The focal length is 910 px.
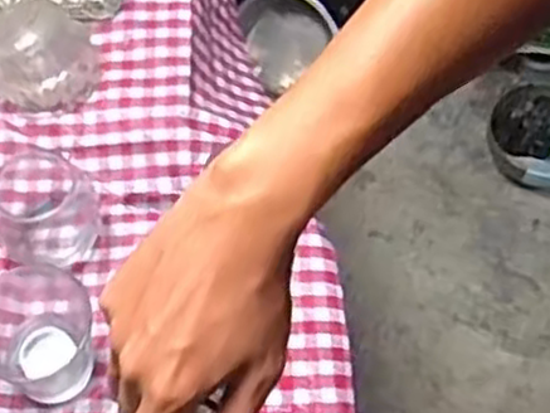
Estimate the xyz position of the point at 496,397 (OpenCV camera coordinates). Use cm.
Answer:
(36.6, 31.4, 154.8)

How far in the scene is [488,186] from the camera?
5.700 feet

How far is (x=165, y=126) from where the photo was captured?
34.37 inches

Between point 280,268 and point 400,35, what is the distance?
11.5 cm

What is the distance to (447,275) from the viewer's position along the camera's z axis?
1661mm

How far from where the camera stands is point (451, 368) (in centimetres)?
157.2

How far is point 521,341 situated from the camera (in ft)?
5.260

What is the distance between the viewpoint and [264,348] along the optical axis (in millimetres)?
410

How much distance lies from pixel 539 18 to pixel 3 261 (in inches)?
22.60

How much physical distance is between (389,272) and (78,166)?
2.891 ft

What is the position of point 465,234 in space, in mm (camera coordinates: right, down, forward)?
(349, 50, 1700)

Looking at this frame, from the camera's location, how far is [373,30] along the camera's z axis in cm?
38.8

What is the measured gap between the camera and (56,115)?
883mm

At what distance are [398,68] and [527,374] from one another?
1.285 m

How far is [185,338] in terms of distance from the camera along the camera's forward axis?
0.399m

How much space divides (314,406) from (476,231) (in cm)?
100.0

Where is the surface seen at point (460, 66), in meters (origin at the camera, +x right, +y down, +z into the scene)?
(0.080, -0.061, 0.398)
